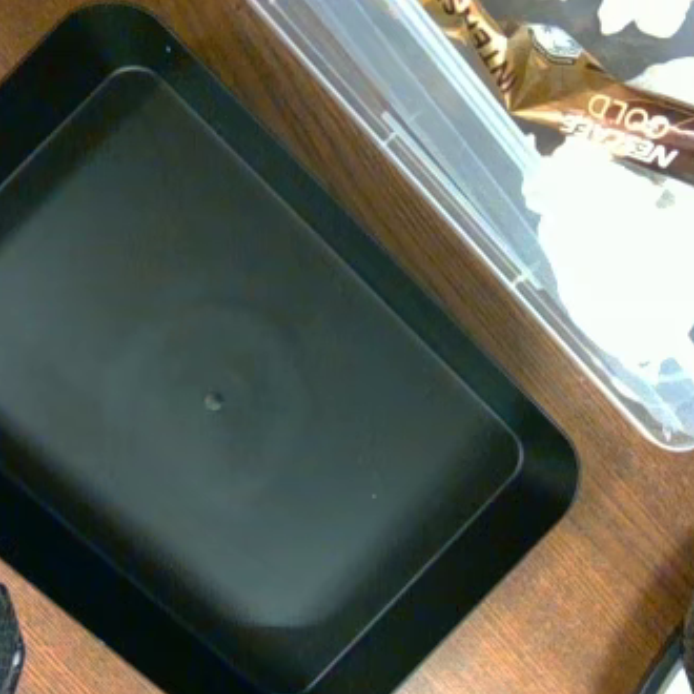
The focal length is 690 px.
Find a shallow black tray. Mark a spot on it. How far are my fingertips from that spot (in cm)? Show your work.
Where the fingertips would meet: at (350, 620), depth ≈ 9.5 cm
Shallow black tray: at (110, 333), depth ≈ 29.2 cm
Forward = object depth - fingertip depth = 29.2 - 9.5 = 19.7 cm
Right of the fingertips ≈ -10.5 cm
Down from the fingertips ≈ -5.3 cm
Straight-line distance = sqrt(forward^2 + right^2 + down^2) = sqrt(19.7^2 + (-10.5)^2 + (-5.3)^2) = 22.9 cm
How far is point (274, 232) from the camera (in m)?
0.295
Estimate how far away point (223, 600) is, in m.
0.310
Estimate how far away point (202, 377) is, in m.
0.298
